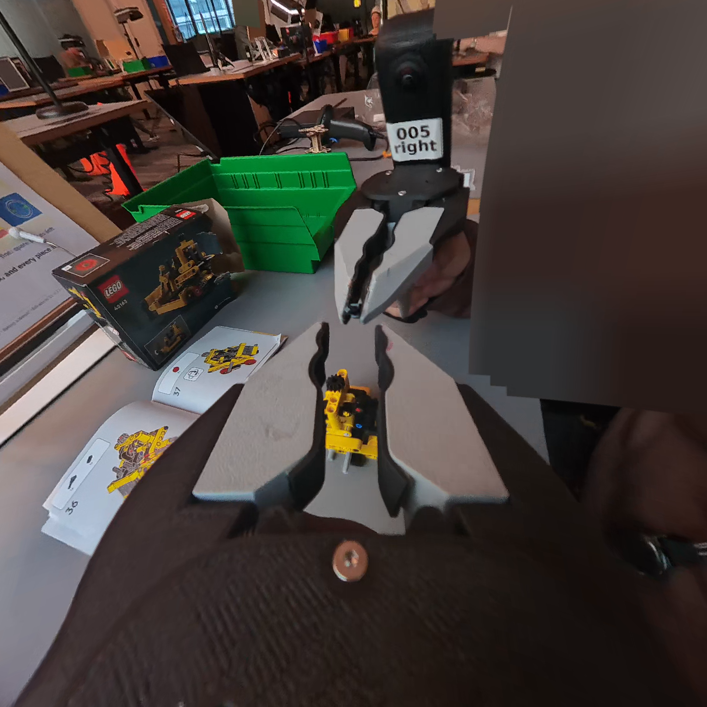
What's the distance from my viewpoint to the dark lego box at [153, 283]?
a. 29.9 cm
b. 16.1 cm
a.
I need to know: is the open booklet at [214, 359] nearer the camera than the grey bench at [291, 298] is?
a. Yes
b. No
a.
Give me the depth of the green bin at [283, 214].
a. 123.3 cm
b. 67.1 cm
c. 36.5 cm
c.
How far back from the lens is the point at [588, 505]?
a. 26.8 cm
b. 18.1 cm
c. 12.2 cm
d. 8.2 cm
a.
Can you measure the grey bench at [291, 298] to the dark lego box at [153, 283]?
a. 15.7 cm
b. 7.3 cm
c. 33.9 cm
a.
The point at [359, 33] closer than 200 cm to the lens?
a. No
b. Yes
a.
